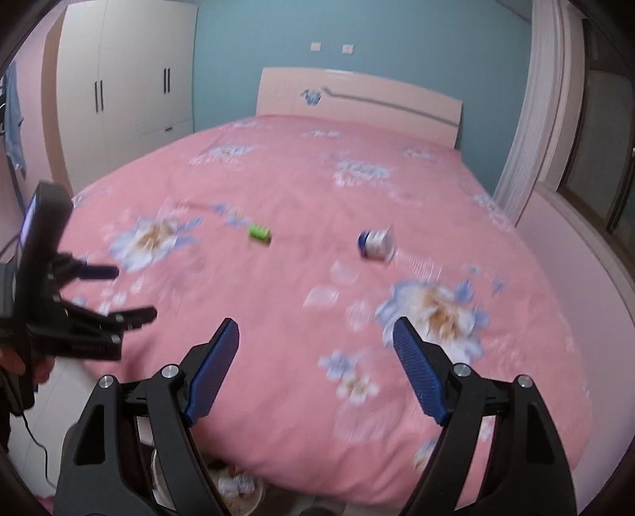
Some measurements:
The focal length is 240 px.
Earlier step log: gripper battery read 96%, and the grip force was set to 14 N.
- Let me know the depth of the point at (158, 380). Tell me briefly.
- 63 mm.
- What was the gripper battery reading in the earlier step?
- 96%
- Camera-to-point at (242, 175) range? Answer in a sentence.
- It's 749 mm away.
- What's the z-distance of the point @ (376, 243) from the camera? Tell me briefly.
- Around 450 mm.
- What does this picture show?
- A bedroom seen from a gripper camera, with two small objects lying on a bed covered in pink floral fabric and another black gripper device held at the left.
- camera to the point @ (260, 233) distance pls
Tell me briefly.
- About 477 mm from the camera.
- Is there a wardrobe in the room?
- Yes, there is a white wardrobe in the corner.
